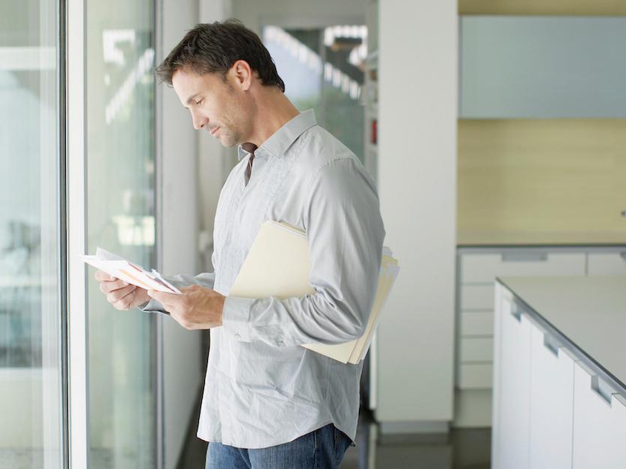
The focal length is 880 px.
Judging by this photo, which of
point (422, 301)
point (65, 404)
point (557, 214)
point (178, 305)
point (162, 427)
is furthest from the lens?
point (557, 214)

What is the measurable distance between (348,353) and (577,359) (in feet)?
3.17

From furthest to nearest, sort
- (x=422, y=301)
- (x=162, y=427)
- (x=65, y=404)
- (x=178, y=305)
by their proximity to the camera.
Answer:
(x=422, y=301) > (x=162, y=427) > (x=65, y=404) > (x=178, y=305)

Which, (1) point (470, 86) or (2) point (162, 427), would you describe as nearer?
(2) point (162, 427)

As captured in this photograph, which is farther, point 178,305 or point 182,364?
point 182,364

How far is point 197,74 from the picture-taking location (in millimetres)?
1637

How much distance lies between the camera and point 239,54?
1633 millimetres

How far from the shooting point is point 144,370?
329 cm

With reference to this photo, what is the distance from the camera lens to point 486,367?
436cm

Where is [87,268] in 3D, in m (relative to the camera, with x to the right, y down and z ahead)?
(-0.57, 0.09, 2.22)

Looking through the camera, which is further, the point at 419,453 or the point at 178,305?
the point at 419,453

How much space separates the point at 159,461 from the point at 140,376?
1.51ft

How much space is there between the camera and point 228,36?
1623 millimetres

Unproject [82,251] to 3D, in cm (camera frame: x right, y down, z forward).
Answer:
(-55, 4, 208)

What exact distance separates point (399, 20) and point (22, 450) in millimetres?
2950

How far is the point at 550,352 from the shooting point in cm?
263

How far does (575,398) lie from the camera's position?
2.34 meters

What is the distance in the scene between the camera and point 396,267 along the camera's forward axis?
5.59 feet

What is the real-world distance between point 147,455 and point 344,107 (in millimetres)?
4434

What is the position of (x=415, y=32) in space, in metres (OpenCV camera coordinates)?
(0.48, -0.95, 4.11)

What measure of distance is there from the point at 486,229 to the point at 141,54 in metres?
2.52

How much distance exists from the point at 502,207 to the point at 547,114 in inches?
28.0

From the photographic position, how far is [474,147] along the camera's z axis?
194 inches
